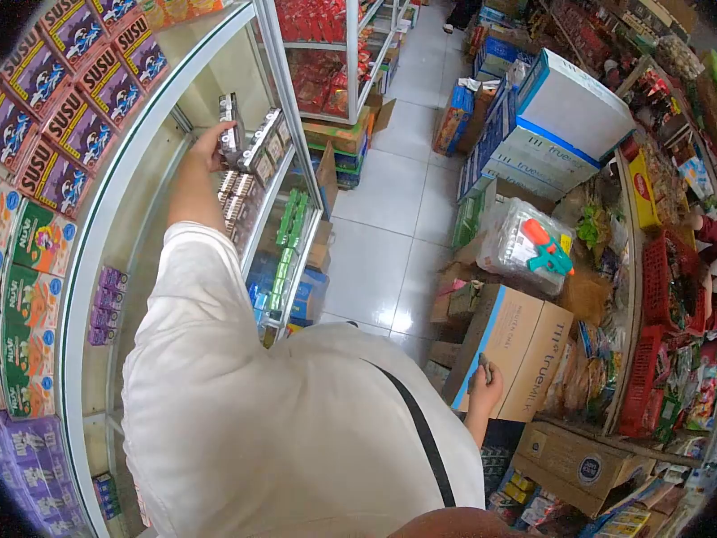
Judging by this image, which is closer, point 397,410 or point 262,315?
point 397,410

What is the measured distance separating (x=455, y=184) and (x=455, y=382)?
1.203m

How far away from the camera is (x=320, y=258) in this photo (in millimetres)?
1135

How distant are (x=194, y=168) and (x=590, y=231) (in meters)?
1.263

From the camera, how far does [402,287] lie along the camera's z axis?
4.719 ft

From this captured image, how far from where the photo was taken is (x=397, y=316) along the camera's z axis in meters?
1.407

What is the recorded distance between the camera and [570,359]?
0.752m

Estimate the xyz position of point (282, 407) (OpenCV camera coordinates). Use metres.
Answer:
(-0.048, 0.088, 0.153)

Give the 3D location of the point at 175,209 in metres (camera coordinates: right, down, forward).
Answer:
(-0.265, -0.082, 0.326)

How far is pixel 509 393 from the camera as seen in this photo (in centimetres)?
71.2

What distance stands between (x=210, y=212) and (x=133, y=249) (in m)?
0.423

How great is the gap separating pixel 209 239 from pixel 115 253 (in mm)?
448

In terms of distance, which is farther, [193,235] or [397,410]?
[193,235]

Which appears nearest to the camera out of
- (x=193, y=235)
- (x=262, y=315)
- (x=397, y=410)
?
(x=397, y=410)

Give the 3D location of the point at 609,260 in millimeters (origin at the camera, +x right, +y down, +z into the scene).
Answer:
(1092, -19, 821)

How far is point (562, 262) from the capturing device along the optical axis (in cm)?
72.6

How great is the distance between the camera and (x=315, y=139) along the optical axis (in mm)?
1097

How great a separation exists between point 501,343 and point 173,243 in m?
0.832

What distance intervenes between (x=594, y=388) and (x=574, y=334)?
0.255 metres

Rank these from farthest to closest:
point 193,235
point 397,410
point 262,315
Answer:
point 262,315 → point 193,235 → point 397,410

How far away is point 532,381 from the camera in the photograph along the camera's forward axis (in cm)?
71.1

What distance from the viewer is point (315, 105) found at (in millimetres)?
1030
